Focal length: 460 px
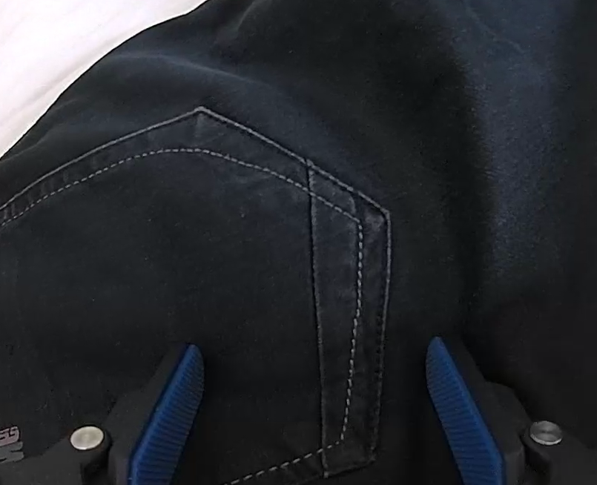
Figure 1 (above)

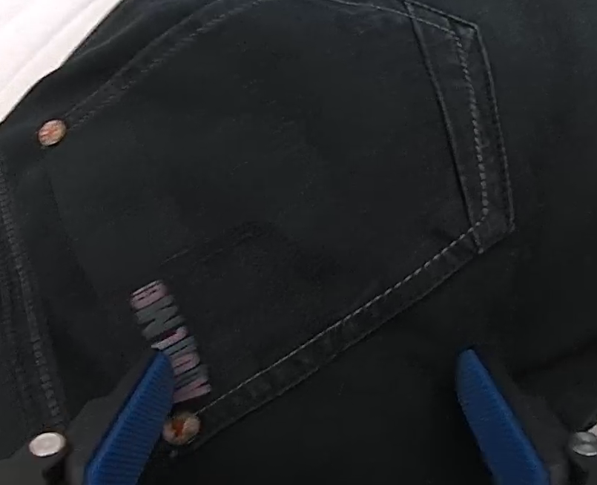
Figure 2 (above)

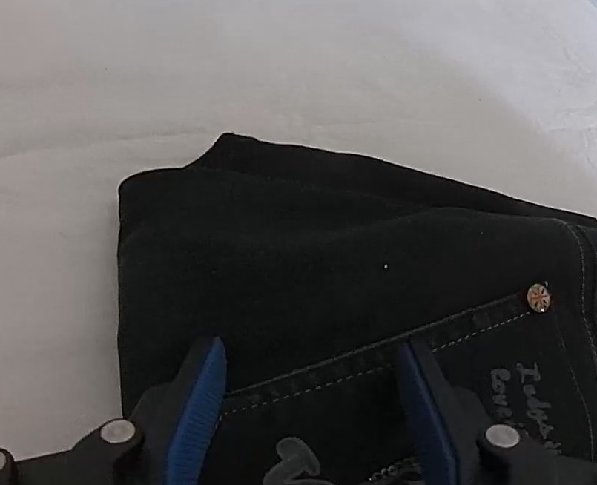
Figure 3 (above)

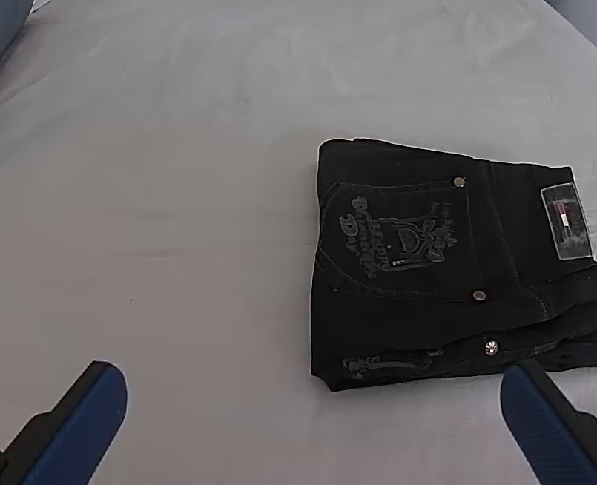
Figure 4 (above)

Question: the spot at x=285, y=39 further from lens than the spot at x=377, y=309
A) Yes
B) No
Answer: A

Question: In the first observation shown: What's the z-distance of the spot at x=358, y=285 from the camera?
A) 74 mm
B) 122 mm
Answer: B

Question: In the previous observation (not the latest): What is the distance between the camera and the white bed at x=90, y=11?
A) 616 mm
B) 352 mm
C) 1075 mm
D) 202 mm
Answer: D

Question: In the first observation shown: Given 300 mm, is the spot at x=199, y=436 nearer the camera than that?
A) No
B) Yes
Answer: B

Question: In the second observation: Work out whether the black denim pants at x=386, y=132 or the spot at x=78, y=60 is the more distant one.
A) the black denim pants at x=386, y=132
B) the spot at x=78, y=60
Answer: B

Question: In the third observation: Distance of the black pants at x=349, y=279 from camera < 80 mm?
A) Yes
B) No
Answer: B

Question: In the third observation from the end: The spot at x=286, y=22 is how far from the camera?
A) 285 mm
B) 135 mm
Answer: B

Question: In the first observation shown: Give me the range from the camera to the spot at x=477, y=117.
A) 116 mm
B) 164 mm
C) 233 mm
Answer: A

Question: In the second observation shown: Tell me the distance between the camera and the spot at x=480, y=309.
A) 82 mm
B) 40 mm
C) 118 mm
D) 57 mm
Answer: C

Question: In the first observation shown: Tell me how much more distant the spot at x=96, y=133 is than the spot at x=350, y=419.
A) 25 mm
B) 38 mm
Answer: A

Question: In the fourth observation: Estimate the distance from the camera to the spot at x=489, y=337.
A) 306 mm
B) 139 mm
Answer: A

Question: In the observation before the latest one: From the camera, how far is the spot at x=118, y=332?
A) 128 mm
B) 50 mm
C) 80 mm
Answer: A

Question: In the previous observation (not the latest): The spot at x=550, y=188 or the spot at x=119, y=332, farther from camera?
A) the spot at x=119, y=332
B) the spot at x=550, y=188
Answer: B

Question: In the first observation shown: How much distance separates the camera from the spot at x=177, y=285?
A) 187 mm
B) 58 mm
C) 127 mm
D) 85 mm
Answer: C

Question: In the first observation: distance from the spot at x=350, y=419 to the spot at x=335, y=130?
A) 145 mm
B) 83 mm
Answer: B

